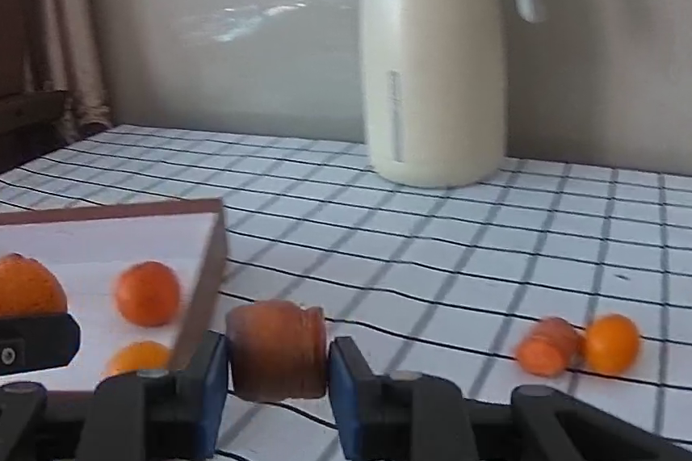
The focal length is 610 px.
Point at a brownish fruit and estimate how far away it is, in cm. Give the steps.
Pixel: (278, 358)
Endpoints: (274, 301), (282, 400)
Size in the image = √((282 − 274)² + (400 − 301)²) = 99 px
True size ≈ 2.4 cm
Depth = focal length × true size ÷ size in the image = 610 × 2.4 ÷ 99 = 14.8 cm
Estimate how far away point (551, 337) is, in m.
0.274
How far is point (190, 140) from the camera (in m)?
0.752
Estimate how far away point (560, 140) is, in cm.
57.8
